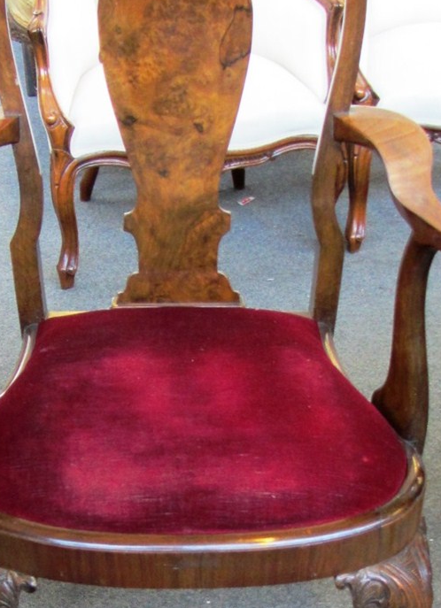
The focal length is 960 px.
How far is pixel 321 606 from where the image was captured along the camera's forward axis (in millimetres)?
1455

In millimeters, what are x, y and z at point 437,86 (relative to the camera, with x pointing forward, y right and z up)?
(2287, 507, 508)

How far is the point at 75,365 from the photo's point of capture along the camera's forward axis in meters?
1.16

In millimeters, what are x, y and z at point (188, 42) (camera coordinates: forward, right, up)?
(1258, -42, 339)

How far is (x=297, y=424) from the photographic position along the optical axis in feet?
3.49

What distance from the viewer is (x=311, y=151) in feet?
9.53

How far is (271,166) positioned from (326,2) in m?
0.77

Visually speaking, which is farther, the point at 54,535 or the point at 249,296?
the point at 249,296

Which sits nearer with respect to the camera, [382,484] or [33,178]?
[382,484]

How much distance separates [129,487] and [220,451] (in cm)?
11

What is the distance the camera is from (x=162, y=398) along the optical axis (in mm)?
1105

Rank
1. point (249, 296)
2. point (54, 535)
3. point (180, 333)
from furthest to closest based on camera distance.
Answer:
point (249, 296) > point (180, 333) > point (54, 535)

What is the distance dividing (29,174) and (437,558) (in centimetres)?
87

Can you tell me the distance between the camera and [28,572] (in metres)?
1.00

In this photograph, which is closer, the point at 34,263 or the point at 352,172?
the point at 34,263

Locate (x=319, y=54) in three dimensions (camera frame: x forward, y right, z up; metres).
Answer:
(2.24, 0.23, 0.57)

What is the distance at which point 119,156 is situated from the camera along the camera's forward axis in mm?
2090

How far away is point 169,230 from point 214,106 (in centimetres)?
18

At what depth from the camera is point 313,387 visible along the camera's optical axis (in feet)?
3.73

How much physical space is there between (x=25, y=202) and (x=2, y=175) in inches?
62.0

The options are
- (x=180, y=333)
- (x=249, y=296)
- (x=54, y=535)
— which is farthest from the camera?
(x=249, y=296)

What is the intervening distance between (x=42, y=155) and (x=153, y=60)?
69.5 inches

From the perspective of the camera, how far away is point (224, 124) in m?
1.30
